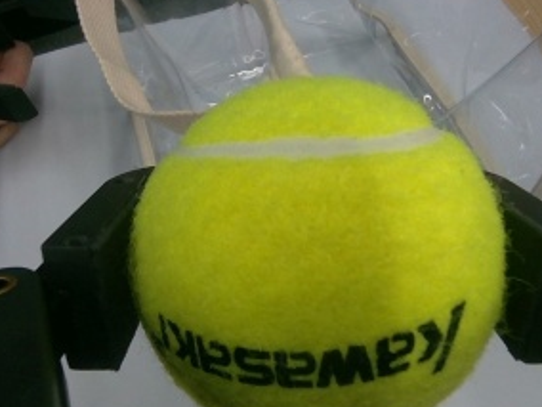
I'd like the distance from the camera to the point at x=447, y=37. Use a full sentence. From where the picture was taken, the point at x=447, y=37 is about 0.379 meters away.
Tell me how far into the scene the point at x=121, y=132 sits, measured from the camera. Use a full sentence. The depth at the point at x=121, y=132 is 0.349 meters.
Is the point at x=184, y=73 at a shallower depth than the point at x=281, y=117? no
Give me the depth of the point at x=537, y=21. Use a full sentence. The distance from the camera to the point at x=537, y=21 comes out to 0.380 meters.
